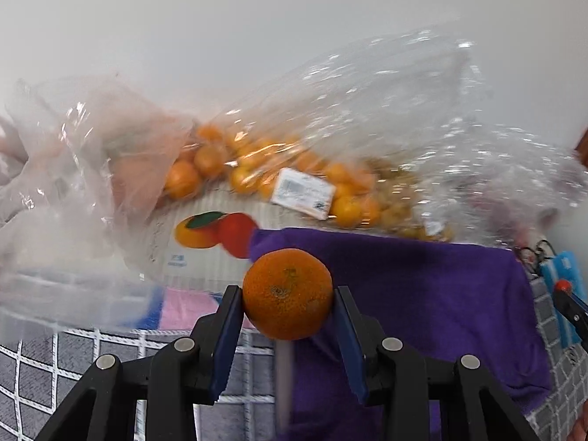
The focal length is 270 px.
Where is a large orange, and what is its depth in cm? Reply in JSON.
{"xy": [288, 287], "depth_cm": 10.2}
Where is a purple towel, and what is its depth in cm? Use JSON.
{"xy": [451, 300], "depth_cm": 24.3}
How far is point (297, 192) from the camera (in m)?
0.266
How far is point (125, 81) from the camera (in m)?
0.245
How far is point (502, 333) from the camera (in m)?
0.230
